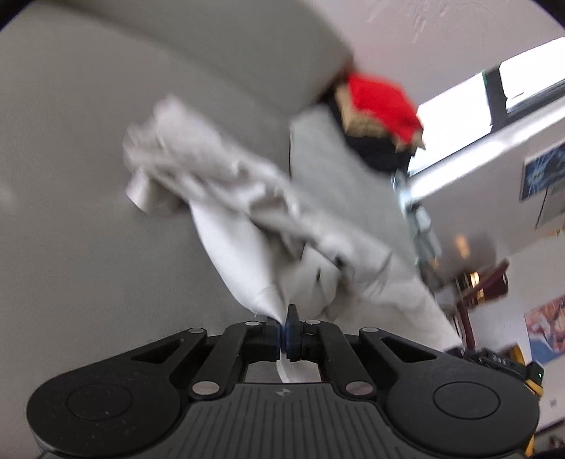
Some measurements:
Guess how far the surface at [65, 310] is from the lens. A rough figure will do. about 0.11m
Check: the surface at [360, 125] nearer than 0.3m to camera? no
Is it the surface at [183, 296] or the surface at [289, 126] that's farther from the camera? the surface at [289, 126]
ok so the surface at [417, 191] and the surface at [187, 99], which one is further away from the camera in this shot the surface at [417, 191]
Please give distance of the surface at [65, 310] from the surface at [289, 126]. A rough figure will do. about 0.53m
